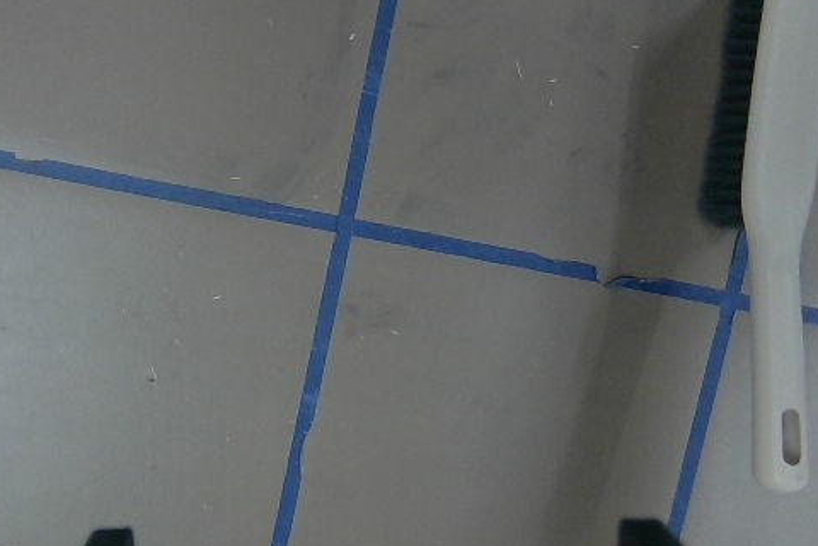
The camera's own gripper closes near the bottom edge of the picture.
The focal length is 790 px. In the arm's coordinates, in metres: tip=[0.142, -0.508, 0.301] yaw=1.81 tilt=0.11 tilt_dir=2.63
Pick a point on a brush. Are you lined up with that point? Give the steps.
Brush: pixel (783, 11)
Spot straight below the gripper: (300, 342)
Error right in the picture ~ 0.250 m
Error up in the picture ~ 0.174 m
Picture right, in the arm's axes = (cos(yaw), sin(yaw)) = (cos(1.81), sin(1.81)) = (-0.237, 0.972)
Picture up, in the arm's axes = (-sin(yaw), cos(yaw)) = (-0.972, -0.237)
Move = error right * picture right + error up * picture up = 0.250 * (-0.237, 0.972) + 0.174 * (-0.972, -0.237) = (-0.228, 0.202) m
Target = tip + move = (0.142, -0.508) + (-0.228, 0.202) = (-0.086, -0.306) m
Length of the move = sqrt((-0.228)**2 + 0.202**2) = 0.305 m
Lined up (within 0.02 m)? 0.305 >= 0.02, so no
